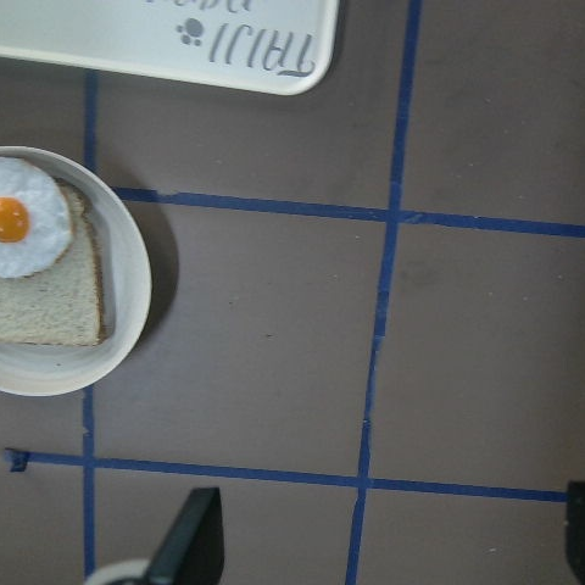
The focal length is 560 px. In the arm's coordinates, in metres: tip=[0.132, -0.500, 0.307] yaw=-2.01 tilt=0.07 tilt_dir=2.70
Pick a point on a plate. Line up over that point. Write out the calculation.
Plate: pixel (17, 368)
Spot straight below the gripper: (363, 300)
Gap right in the picture ≈ -0.295 m
Gap up in the picture ≈ -0.054 m
Picture right, in the arm's axes = (cos(yaw), sin(yaw)) = (cos(-2.01), sin(-2.01)) = (-0.425, -0.905)
Picture up, in the arm's axes = (-sin(yaw), cos(yaw)) = (0.905, -0.425)
Move = gap right × picture right + gap up × picture up = -0.295 × (-0.425, -0.905) + (-0.054) × (0.905, -0.425) = (0.077, 0.290) m
New position = tip + move = (0.132, -0.500) + (0.077, 0.290) = (0.209, -0.210) m
Distance to move = √(0.077² + 0.290²) = 0.300 m
Lined up to begin with (within 0.02 m)? 0.300 ≥ 0.02, so no
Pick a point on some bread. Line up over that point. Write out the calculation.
Bread: pixel (51, 307)
Spot straight below the gripper: (363, 300)
Gap right in the picture ≈ -0.255 m
Gap up in the picture ≈ 0.001 m
Picture right, in the arm's axes = (cos(yaw), sin(yaw)) = (cos(-2.01), sin(-2.01)) = (-0.425, -0.905)
Picture up, in the arm's axes = (-sin(yaw), cos(yaw)) = (0.905, -0.425)
Move = gap right × picture right + gap up × picture up = -0.255 × (-0.425, -0.905) + 0.001 × (0.905, -0.425) = (0.109, 0.230) m
New position = tip + move = (0.132, -0.500) + (0.109, 0.230) = (0.241, -0.270) m
Distance to move = √(0.109² + 0.230²) = 0.255 m
Lined up to begin with (within 0.02 m)? 0.255 ≥ 0.02, so no
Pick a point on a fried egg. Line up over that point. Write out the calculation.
Fried egg: pixel (11, 206)
Spot straight below the gripper: (363, 300)
Gap right in the picture ≈ -0.268 m
Gap up in the picture ≈ 0.083 m
Picture right, in the arm's axes = (cos(yaw), sin(yaw)) = (cos(-2.01), sin(-2.01)) = (-0.425, -0.905)
Picture up, in the arm's axes = (-sin(yaw), cos(yaw)) = (0.905, -0.425)
Move = gap right × picture right + gap up × picture up = -0.268 × (-0.425, -0.905) + 0.083 × (0.905, -0.425) = (0.189, 0.207) m
New position = tip + move = (0.132, -0.500) + (0.189, 0.207) = (0.321, -0.293) m
Distance to move = √(0.189² + 0.207²) = 0.280 m
Lined up to begin with (within 0.02 m)? 0.280 ≥ 0.02, so no
